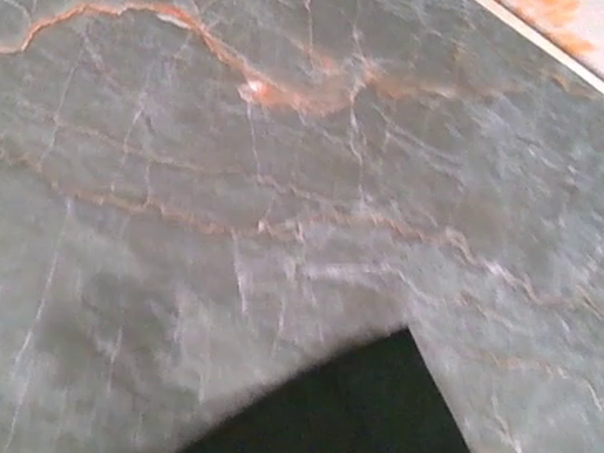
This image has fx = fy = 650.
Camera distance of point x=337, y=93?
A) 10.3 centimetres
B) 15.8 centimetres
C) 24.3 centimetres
B

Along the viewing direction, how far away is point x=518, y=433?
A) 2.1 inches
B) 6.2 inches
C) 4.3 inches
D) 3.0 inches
B

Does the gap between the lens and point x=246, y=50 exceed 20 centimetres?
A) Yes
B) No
B

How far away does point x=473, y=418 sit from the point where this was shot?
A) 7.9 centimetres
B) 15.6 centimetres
B

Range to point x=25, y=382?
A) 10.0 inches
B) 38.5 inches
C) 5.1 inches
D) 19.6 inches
C

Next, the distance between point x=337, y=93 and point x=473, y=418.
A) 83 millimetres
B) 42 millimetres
A

